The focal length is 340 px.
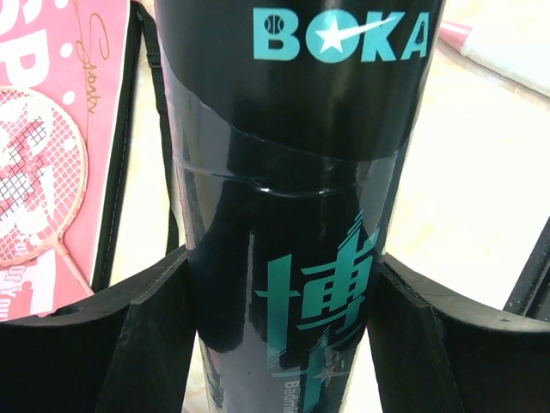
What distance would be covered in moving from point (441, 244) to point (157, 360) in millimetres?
267

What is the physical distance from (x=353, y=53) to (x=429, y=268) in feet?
0.891

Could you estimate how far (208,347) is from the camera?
11.9 cm

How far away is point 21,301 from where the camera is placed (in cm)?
36.5

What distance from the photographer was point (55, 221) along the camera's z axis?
1.253 feet

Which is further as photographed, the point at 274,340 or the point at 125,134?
the point at 125,134

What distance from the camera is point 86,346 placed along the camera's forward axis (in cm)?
6.2

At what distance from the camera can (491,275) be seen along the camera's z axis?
0.921ft

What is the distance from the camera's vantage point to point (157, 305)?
0.095 metres

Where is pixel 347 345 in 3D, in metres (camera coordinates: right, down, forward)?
(0.023, 0.047, 0.113)

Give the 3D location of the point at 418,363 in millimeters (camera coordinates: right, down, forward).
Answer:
(35, 40, 85)

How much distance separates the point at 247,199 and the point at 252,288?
2.7 cm

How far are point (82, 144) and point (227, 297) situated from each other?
0.379 m

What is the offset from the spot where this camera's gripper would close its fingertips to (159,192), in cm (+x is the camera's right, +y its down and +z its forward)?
(-13.4, -3.6, 22.3)

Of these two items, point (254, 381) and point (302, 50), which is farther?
point (254, 381)

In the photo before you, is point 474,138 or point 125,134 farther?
point 125,134

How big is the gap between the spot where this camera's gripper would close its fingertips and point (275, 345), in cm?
5.3

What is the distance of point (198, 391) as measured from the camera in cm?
32.2

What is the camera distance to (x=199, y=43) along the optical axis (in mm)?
64

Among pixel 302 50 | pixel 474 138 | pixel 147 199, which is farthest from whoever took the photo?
pixel 147 199

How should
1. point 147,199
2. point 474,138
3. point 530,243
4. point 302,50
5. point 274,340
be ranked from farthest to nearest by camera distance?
point 147,199, point 474,138, point 530,243, point 274,340, point 302,50

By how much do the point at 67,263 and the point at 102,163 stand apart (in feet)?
0.382

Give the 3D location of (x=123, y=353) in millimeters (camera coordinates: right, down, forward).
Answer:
(-35, 33, 75)

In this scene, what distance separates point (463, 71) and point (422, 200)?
0.132 m

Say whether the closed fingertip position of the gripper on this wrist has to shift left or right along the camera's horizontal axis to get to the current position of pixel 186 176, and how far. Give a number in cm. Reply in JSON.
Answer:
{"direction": "left", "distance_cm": 2.4}

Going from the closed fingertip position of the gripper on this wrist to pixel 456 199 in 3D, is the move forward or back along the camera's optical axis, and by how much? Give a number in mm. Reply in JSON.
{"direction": "forward", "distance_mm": 149}

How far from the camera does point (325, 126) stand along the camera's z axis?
68 mm
